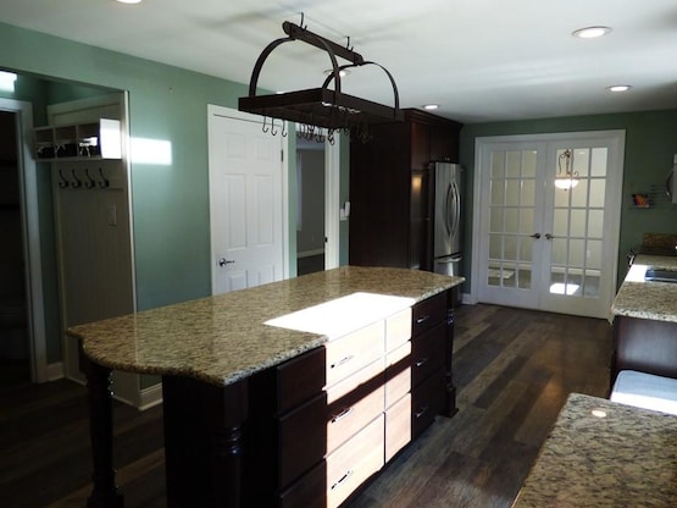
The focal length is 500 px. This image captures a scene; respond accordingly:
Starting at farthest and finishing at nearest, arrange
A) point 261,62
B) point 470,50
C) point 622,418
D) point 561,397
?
point 561,397
point 470,50
point 261,62
point 622,418

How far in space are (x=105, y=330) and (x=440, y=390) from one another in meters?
1.95

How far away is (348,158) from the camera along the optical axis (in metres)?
5.49

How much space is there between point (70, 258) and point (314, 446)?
8.74ft

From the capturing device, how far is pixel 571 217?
17.8 feet

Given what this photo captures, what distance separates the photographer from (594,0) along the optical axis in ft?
6.80

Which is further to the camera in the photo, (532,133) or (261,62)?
(532,133)

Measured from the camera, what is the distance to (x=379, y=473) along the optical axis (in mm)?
2465

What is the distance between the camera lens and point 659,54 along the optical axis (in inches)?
111

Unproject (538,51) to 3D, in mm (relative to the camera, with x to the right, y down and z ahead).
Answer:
(1170, -1181, 2838)

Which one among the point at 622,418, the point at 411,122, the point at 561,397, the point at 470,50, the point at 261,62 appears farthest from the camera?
the point at 411,122

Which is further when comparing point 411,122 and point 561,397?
point 411,122

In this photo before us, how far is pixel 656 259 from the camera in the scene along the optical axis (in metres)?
4.04

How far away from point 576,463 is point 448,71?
2872 millimetres

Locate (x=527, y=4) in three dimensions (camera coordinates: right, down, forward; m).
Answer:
(0.83, -1.10, 2.13)

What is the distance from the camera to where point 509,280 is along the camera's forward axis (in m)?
5.93

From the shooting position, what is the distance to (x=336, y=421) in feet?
6.64

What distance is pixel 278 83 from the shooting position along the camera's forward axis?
3.72m

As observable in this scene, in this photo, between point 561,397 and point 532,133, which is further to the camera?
point 532,133

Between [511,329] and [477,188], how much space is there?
180 centimetres

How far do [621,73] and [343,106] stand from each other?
243 cm

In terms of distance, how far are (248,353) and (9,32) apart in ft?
6.97

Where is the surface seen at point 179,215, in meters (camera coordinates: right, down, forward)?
(-1.07, -0.26, 3.38)
